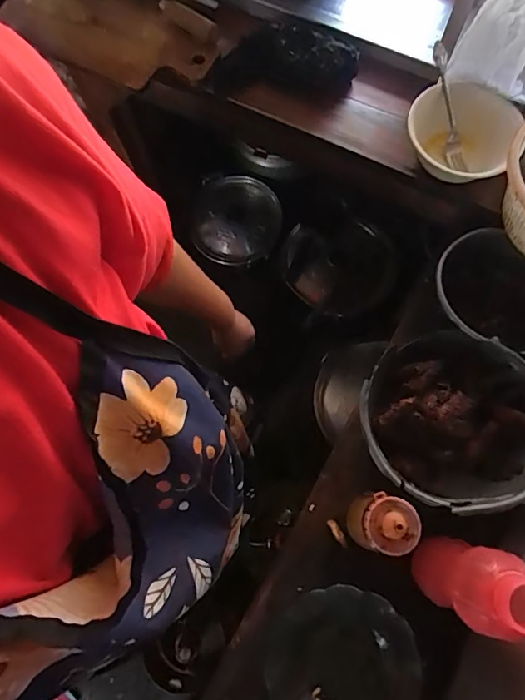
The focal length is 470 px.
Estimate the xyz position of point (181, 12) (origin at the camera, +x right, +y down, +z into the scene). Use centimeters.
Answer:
(-12.4, -52.2, 71.5)

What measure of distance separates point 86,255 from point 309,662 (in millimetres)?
561

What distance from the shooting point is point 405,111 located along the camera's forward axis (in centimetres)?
67.4

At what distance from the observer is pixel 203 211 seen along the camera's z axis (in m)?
1.358

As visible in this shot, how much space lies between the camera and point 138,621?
30.3 centimetres

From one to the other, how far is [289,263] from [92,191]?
1.051 metres

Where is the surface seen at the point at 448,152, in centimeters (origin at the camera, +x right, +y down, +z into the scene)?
(26.6, -28.1, 65.1)

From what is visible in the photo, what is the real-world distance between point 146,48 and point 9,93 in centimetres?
63.9

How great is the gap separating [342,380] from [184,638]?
66.7cm

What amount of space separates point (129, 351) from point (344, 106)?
1.964 feet

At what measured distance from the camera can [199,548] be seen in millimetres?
355

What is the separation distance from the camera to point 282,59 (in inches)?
27.49

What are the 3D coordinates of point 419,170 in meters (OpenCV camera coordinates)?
(0.224, -0.256, 0.652)

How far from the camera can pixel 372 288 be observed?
1182 mm

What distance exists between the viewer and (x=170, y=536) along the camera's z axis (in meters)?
0.345

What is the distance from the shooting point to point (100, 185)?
0.251 metres

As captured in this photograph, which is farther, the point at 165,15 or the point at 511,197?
the point at 165,15

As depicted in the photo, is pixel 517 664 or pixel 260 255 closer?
pixel 517 664

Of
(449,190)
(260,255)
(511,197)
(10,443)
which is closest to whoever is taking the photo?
(10,443)

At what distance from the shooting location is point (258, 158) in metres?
1.310

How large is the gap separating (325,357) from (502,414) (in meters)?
0.623

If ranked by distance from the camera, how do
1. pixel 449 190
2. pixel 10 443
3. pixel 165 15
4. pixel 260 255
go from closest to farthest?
pixel 10 443 → pixel 449 190 → pixel 165 15 → pixel 260 255

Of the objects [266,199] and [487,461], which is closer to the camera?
[487,461]
